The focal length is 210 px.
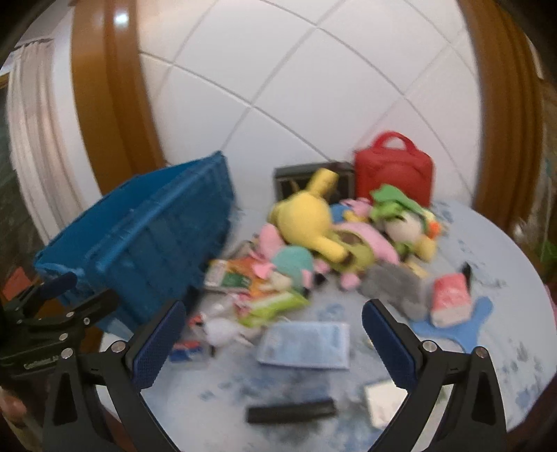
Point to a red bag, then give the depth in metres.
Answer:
[395, 170], 0.583 metres

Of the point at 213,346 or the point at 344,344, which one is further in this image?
the point at 213,346

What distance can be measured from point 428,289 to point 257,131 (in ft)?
2.540

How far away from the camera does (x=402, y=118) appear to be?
626 millimetres

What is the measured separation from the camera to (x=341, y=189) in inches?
27.37

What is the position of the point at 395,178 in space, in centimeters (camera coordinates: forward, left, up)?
(58.9, -38.7, 18.8)

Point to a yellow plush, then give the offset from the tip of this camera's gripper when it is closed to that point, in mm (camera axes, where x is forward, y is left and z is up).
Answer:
[306, 216], offset (340, -71, 83)

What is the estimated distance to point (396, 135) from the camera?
57.2 centimetres

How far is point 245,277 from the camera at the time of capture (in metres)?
0.486

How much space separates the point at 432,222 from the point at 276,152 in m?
0.606

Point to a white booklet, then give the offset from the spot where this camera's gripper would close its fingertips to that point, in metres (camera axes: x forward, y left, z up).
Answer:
(306, 342), offset (0.242, -0.061, -0.165)

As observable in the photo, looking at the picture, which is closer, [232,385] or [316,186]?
[232,385]

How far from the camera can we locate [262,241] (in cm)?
53.6

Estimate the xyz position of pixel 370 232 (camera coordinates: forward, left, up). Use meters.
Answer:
(0.476, -0.230, 0.011)

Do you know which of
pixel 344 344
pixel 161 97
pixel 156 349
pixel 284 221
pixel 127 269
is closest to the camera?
pixel 156 349

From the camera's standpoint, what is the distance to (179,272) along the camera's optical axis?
39.9 cm

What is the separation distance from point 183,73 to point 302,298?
92.4cm

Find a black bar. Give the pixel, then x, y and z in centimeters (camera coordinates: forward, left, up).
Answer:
(291, 410), at (26.0, -2.7, -27.8)

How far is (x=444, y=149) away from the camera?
0.643 m

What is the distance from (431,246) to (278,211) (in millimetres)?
433

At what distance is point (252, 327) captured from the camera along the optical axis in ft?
1.293
